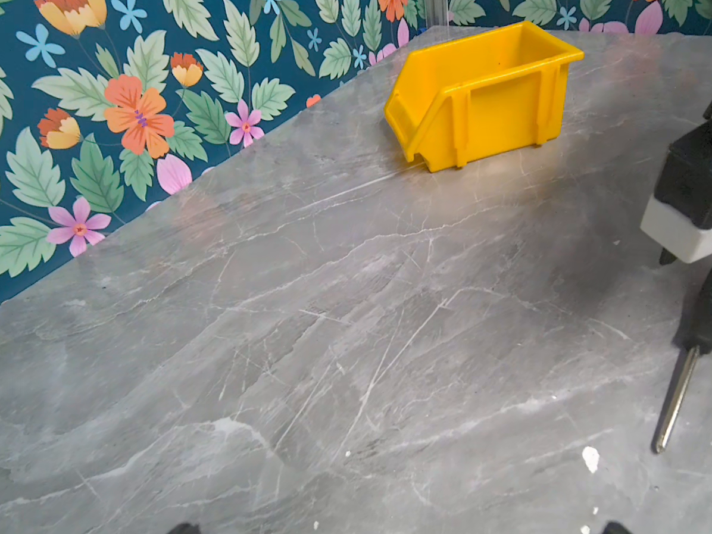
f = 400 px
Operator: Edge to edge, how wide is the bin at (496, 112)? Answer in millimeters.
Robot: ~193 millimetres
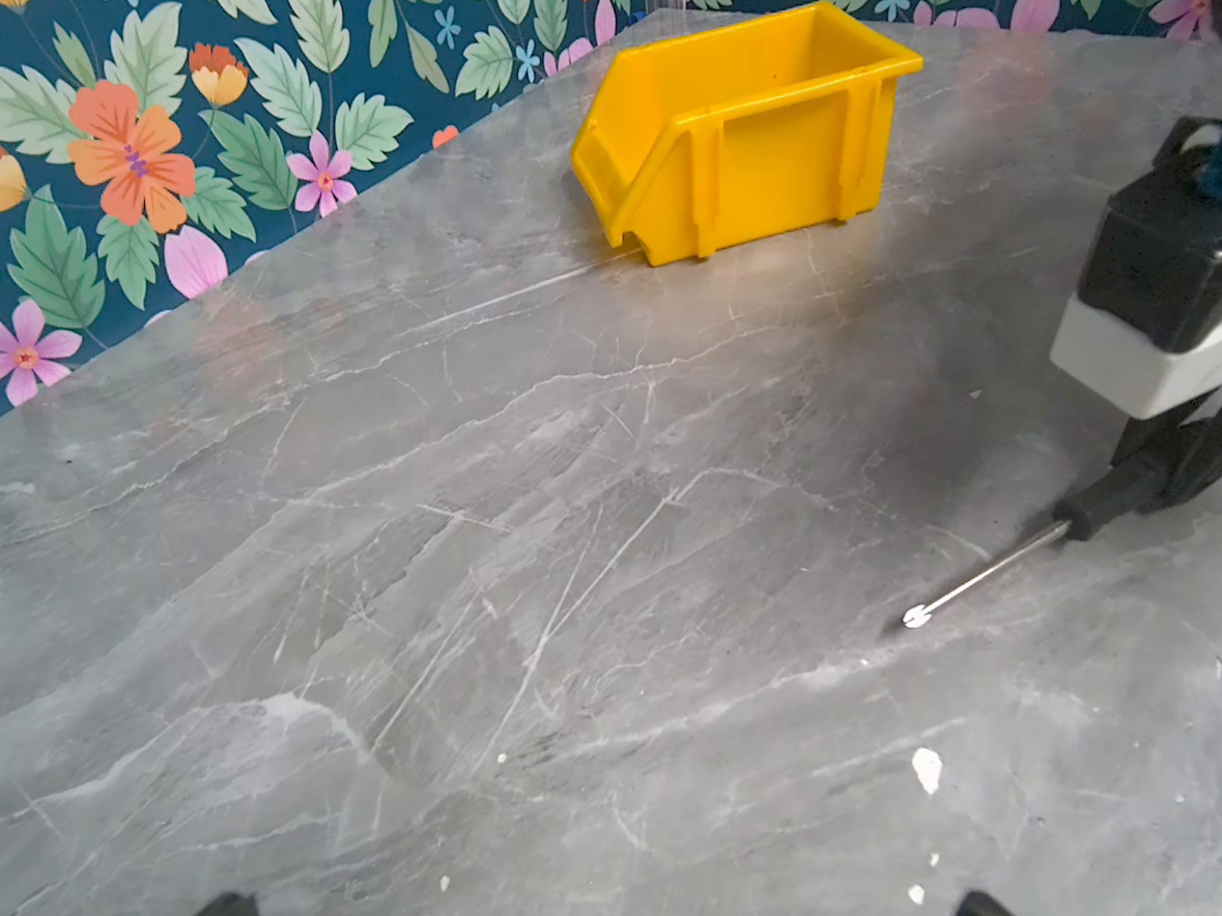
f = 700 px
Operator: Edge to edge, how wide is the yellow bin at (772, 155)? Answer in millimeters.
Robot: ~192 millimetres
